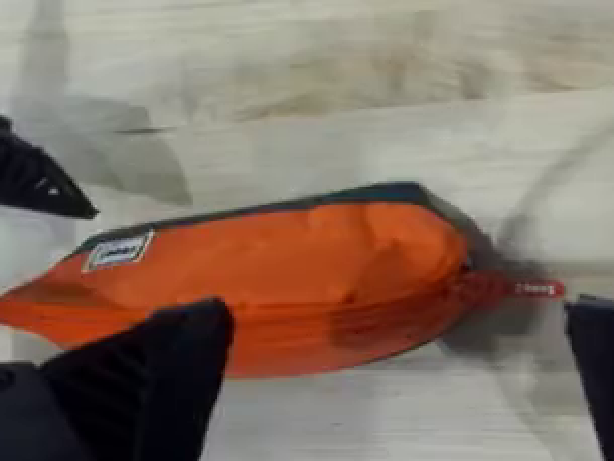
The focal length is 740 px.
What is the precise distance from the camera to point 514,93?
1.159ft

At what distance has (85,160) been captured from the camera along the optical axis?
0.447 metres

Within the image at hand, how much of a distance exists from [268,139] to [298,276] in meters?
0.106

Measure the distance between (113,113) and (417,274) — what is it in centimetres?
21.9

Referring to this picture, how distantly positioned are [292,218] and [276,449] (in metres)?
0.137

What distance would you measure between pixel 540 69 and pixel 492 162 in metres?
0.050

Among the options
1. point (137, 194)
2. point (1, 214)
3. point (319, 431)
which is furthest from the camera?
point (1, 214)

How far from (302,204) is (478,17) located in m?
0.128

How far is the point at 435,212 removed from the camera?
35.4 cm

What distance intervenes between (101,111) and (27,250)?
97mm

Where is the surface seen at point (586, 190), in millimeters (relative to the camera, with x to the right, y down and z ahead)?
(134, -20, 341)

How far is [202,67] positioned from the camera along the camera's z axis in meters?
0.417

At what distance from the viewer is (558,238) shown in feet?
1.137

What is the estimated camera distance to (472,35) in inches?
14.19

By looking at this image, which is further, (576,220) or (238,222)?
(238,222)

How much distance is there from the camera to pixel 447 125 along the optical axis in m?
0.366

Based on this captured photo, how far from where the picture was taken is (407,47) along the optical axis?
0.373m

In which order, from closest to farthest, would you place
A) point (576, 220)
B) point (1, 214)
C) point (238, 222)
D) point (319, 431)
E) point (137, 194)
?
point (576, 220), point (238, 222), point (319, 431), point (137, 194), point (1, 214)

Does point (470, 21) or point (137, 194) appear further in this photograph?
point (137, 194)

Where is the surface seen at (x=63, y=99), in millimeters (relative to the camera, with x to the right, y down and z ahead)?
(-139, -75, 452)

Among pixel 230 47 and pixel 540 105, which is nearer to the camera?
pixel 540 105

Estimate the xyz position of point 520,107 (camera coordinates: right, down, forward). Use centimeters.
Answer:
(10.4, -6.0, 35.2)

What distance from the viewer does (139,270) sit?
1.206 ft
